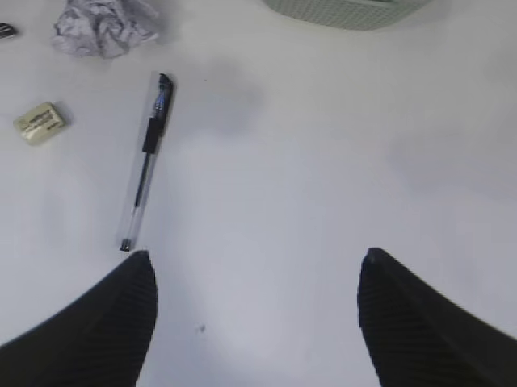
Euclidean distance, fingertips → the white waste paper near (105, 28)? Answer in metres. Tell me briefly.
Distance is 0.258m.
